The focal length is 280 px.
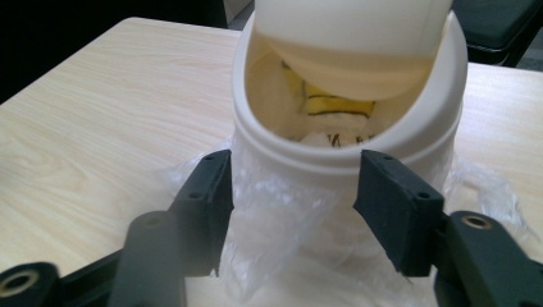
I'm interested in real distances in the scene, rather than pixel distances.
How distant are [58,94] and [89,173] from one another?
0.214 metres

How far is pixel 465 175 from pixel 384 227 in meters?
0.239

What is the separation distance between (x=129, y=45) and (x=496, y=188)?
594 mm

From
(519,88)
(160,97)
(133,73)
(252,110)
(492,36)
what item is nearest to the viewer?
(252,110)

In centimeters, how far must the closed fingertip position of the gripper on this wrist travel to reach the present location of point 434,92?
7.3

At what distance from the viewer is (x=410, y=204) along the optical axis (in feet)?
0.233

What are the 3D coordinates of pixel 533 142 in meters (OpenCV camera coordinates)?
(0.264, -0.011, 0.278)

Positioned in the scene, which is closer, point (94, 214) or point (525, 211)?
point (525, 211)

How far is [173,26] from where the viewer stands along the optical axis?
543mm

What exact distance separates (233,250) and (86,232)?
0.536 feet

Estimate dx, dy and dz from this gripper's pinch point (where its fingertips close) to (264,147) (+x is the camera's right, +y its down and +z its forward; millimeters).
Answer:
(-12, -9, 34)

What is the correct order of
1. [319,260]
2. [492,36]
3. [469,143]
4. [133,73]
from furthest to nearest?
[492,36] > [133,73] > [469,143] > [319,260]

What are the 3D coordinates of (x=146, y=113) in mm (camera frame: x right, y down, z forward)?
(-177, -57, 394)

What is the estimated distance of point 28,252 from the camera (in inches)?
11.25

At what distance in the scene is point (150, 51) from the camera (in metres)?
0.496

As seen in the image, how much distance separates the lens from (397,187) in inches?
3.02

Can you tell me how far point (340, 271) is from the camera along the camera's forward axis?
0.759ft

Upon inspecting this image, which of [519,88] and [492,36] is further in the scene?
[492,36]

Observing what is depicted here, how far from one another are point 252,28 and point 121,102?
1.095ft

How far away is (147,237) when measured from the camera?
0.201 ft

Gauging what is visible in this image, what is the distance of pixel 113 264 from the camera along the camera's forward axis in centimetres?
6.4

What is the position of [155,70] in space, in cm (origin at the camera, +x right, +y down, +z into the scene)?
(-18.9, -13.5, 45.5)

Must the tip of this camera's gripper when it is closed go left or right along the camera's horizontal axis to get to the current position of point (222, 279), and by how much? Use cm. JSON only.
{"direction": "left", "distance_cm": 5.1}

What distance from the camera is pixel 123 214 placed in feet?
0.973

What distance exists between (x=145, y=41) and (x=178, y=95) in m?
0.199

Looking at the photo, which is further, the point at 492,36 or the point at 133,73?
the point at 492,36

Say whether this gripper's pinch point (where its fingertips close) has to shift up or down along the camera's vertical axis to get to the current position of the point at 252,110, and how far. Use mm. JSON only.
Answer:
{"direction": "up", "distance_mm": 32}
